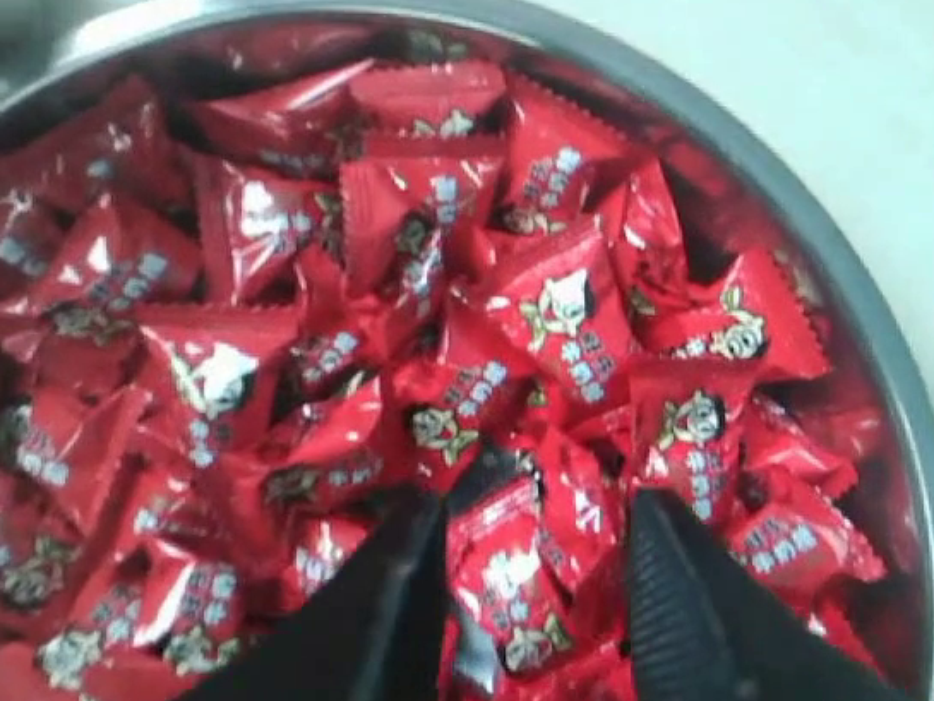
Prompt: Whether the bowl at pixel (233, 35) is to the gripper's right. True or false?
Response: False.

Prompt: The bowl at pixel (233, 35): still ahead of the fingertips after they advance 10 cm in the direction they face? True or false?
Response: False.

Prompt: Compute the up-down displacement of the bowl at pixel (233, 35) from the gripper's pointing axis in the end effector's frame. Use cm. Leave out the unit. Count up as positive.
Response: 6.7

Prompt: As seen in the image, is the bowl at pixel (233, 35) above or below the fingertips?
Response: Above.

